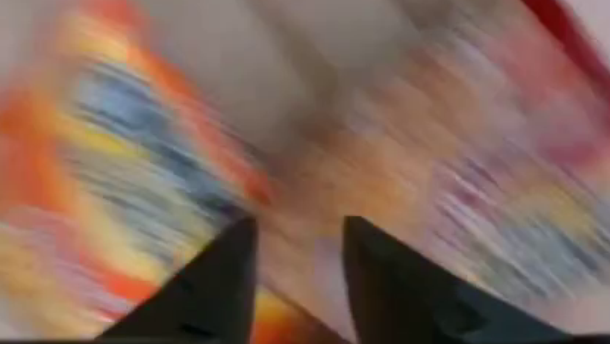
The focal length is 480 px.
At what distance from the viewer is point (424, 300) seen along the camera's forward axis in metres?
0.071

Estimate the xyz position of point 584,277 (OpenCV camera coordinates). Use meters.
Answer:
(0.113, 0.043, 0.206)

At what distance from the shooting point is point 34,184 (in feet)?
0.565

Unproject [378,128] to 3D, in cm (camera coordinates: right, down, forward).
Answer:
(2.7, -1.6, 18.6)

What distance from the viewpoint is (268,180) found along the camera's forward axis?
0.189m

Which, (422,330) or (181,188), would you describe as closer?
(422,330)

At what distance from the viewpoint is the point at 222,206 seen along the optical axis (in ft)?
0.589

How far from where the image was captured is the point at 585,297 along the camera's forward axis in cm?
20.9

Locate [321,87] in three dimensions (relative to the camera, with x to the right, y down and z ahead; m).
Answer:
(0.006, -0.032, 0.187)

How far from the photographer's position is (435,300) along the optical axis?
0.071m

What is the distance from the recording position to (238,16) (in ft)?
0.593

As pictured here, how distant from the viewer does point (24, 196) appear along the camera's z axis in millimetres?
172

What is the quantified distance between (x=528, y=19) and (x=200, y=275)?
16.1 centimetres

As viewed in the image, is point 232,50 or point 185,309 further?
point 232,50

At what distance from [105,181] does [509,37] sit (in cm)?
15.7

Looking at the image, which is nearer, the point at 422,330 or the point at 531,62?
the point at 422,330

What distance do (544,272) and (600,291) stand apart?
3.1cm

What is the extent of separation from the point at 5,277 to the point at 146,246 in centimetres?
5.9

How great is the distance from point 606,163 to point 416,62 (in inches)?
3.08

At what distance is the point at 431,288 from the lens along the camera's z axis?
0.245 ft

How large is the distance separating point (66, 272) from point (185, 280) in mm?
126
